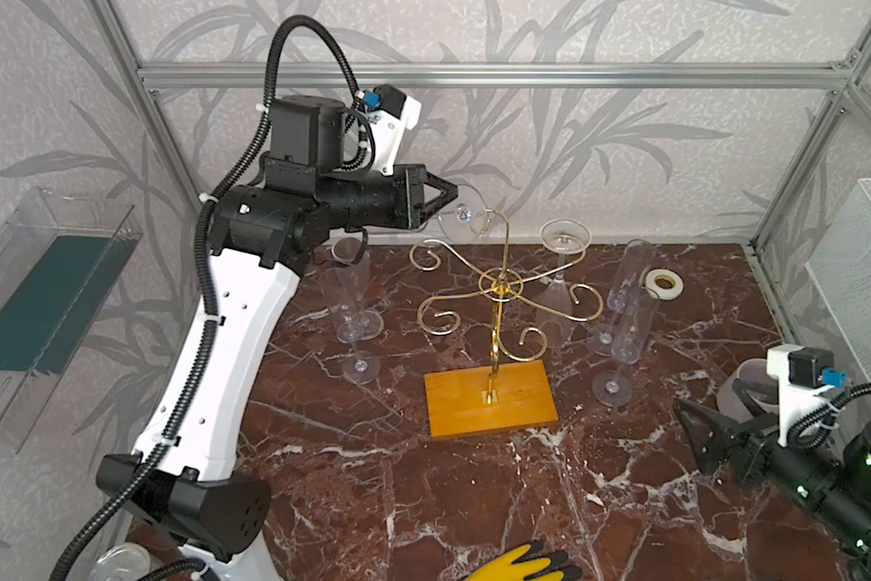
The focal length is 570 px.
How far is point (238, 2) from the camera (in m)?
0.892
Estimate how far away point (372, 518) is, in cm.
86.8
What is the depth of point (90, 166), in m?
0.885
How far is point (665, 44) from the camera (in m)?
0.954
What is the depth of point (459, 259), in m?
0.766
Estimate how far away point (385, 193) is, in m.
0.591
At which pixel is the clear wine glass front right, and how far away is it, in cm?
(611, 387), 100.1 cm
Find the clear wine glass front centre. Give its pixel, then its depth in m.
(627, 300), 1.001 m
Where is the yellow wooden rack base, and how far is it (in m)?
(473, 399), 0.982 m
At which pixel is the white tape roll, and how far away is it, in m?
(671, 294), 1.152 m
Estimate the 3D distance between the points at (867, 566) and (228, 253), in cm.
57.4
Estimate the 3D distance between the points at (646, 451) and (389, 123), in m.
0.666
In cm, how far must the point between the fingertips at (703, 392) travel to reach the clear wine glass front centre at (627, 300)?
36.9
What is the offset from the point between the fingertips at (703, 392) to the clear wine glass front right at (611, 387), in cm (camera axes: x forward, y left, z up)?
35.5, 1.1, -5.3
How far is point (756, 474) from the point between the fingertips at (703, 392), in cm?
10.6
